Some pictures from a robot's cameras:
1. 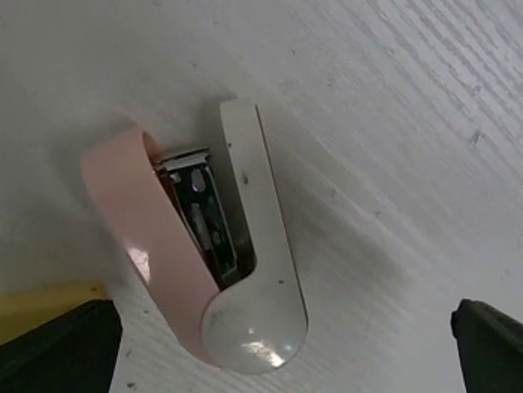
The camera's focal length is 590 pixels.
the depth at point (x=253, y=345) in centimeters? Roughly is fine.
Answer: 14 centimeters
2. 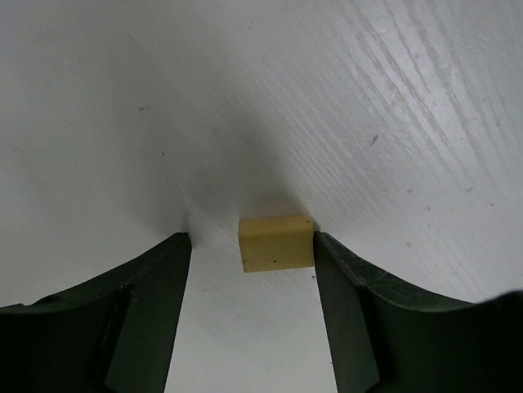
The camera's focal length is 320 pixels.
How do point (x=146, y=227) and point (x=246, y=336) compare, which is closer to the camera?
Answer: Point (x=146, y=227)
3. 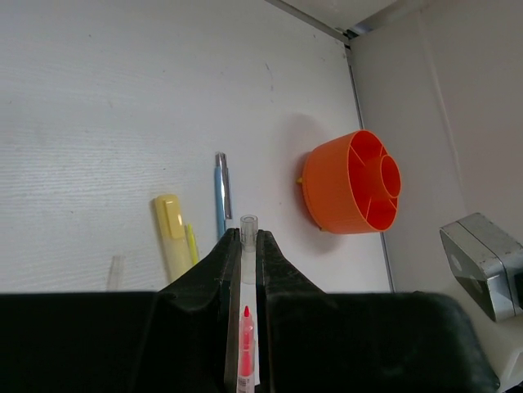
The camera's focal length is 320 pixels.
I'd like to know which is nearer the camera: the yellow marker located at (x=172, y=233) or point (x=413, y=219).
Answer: The yellow marker located at (x=172, y=233)
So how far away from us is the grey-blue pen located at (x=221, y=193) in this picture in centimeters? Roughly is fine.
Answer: 37 centimeters
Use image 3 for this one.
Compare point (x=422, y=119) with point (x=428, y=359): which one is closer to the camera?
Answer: Point (x=428, y=359)
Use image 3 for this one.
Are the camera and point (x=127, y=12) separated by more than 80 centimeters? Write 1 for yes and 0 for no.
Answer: 0
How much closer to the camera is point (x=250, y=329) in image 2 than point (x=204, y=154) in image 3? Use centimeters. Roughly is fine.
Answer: 19 centimeters
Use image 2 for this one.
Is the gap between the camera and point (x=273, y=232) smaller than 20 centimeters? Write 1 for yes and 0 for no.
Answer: 1
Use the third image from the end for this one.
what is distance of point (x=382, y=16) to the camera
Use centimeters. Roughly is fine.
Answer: 15 centimeters
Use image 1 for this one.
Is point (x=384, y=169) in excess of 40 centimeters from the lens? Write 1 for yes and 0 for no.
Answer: 0
